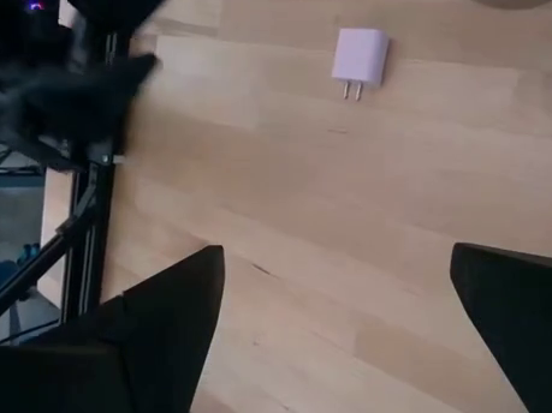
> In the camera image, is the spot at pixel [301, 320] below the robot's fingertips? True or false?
True.
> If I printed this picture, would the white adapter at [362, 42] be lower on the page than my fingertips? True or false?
False.
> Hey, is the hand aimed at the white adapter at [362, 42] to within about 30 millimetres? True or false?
false
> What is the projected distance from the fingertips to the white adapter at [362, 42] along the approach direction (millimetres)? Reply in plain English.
Looks like 267 millimetres.
